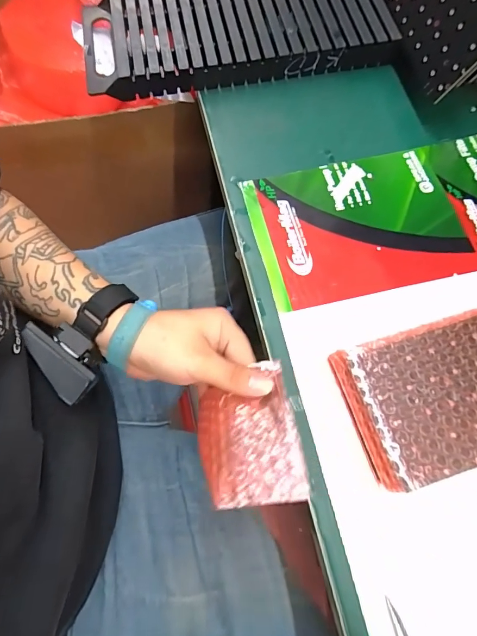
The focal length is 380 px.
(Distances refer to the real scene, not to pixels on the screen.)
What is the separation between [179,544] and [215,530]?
0.047 meters

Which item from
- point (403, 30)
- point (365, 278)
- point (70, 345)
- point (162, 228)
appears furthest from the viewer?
point (162, 228)

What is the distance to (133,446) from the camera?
16.26 inches

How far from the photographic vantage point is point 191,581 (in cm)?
39.0

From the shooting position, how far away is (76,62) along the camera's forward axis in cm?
73.3

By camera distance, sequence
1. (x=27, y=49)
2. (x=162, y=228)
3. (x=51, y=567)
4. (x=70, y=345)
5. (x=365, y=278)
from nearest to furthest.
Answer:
1. (x=51, y=567)
2. (x=70, y=345)
3. (x=365, y=278)
4. (x=162, y=228)
5. (x=27, y=49)

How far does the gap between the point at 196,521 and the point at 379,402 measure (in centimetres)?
24.8

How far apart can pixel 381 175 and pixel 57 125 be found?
489mm

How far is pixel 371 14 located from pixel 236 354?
0.402 m

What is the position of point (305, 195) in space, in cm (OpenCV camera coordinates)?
(6.4, -12.1, 36.3)

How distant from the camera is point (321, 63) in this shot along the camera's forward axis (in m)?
0.391

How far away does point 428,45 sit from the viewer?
36.1 cm

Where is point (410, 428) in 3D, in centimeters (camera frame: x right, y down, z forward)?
(12.0, 7.4, 29.8)

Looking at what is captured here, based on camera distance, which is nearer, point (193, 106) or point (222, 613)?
point (222, 613)

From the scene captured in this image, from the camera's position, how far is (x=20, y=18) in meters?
0.749

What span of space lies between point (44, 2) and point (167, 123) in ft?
1.764

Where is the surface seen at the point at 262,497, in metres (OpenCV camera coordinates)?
(0.014, 0.115, 0.273)

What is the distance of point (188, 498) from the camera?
439 millimetres

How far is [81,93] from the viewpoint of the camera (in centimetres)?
79.9

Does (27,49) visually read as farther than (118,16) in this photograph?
Yes

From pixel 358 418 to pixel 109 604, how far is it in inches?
10.70

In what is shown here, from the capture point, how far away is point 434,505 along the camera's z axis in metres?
0.341

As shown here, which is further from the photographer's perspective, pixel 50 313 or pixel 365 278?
pixel 365 278
